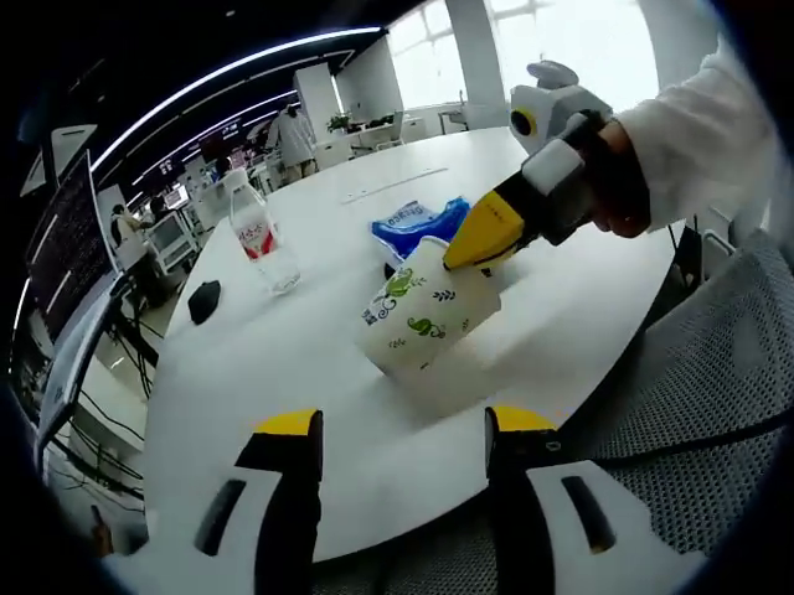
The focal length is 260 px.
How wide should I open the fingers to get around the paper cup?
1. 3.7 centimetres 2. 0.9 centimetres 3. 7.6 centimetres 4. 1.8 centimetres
3
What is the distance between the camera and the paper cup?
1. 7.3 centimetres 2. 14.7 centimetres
2
